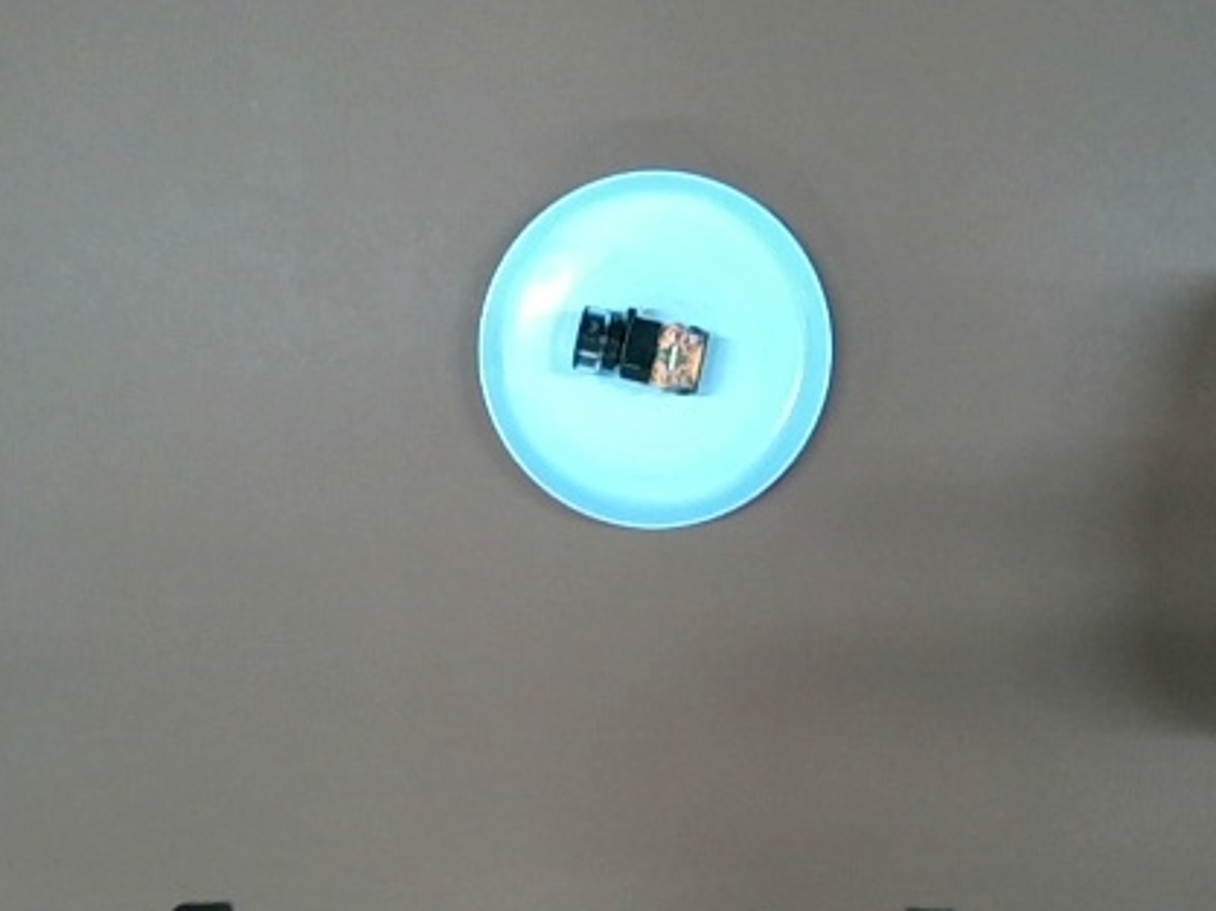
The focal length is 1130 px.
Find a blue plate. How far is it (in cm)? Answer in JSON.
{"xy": [685, 248], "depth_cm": 59.4}
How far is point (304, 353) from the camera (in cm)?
61.3
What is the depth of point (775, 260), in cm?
59.1
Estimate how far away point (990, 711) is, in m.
0.638
